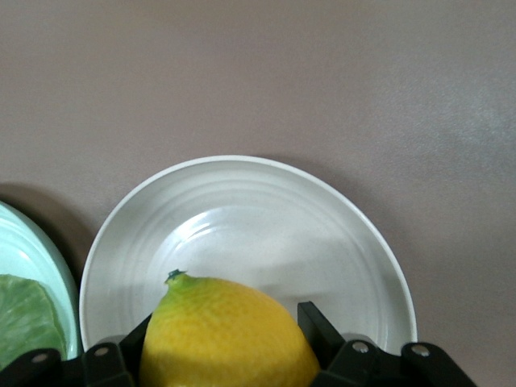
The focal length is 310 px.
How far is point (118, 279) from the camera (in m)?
0.219
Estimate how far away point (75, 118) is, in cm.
23.4
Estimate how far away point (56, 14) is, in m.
0.232
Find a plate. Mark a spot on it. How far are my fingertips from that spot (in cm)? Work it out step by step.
Where the fingertips would meet: pixel (239, 308), depth ≈ 16.4 cm
Plate: pixel (255, 222), depth ≈ 20.3 cm
Forward = object depth - fingertip depth = 20.3 - 16.4 = 3.9 cm
Right of the fingertips ≈ 0.8 cm
Down from the fingertips ≈ -4.2 cm
Distance = √(forward² + right² + down²) = √(3.9² + 0.8² + (-4.2)²) = 5.8 cm
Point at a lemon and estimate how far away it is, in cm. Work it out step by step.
Pixel: (218, 334)
Opposite edges: (147, 328), (299, 328)
Size in pixels = 299 - 147 = 152 px
Physical size ≈ 6.0 cm
Distance from the camera = focal length × physical size / size in pixels = 310 × 6.0 / 152 = 12.2 cm
